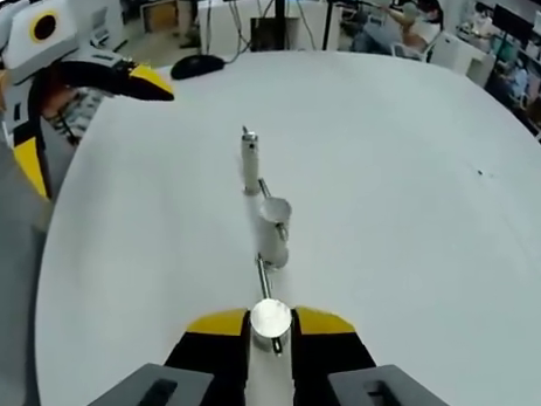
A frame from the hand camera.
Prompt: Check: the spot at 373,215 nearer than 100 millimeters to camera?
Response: no

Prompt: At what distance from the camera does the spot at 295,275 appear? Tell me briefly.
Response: Its depth is about 190 millimeters.

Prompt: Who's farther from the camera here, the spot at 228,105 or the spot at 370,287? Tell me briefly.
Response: That would be the spot at 228,105.

